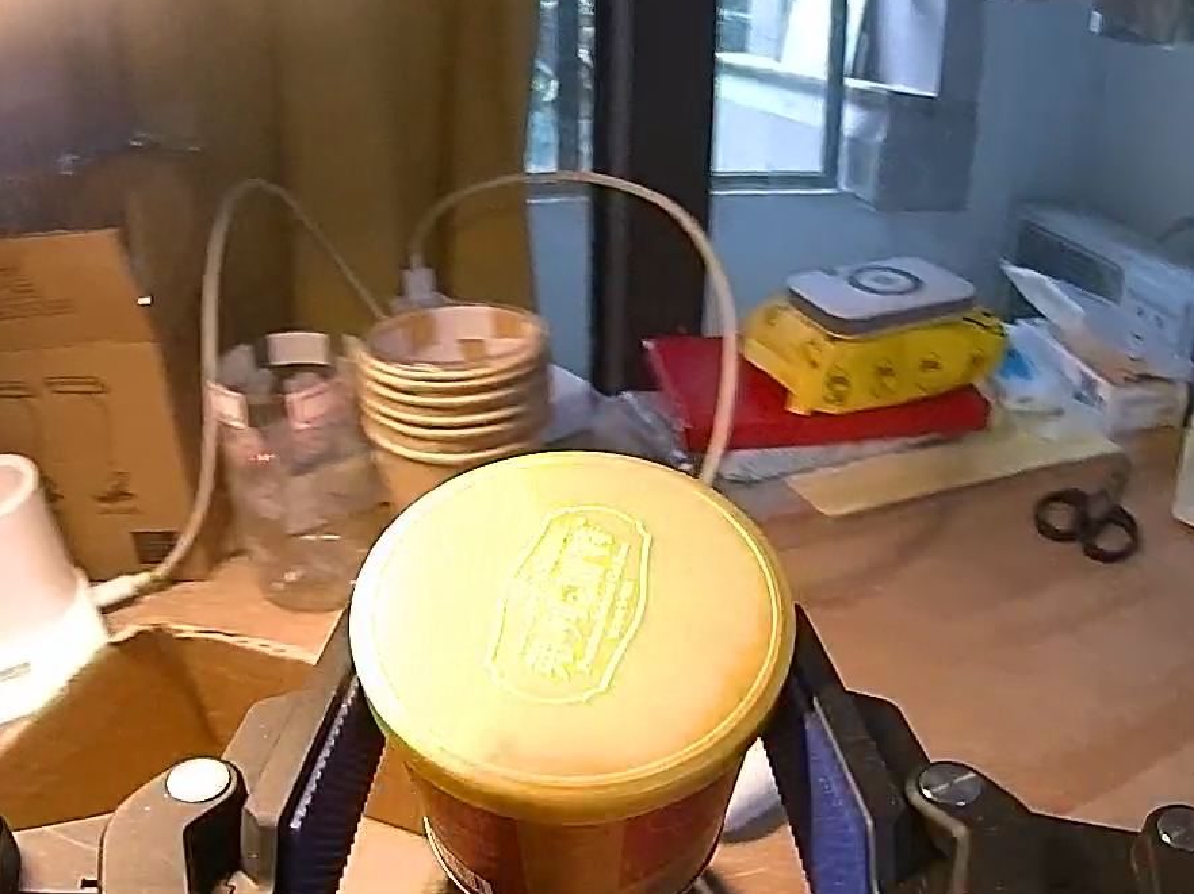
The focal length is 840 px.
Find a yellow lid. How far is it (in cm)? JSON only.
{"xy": [571, 630], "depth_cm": 9.9}
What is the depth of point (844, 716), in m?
0.089
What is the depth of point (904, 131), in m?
2.054
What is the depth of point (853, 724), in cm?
8.8
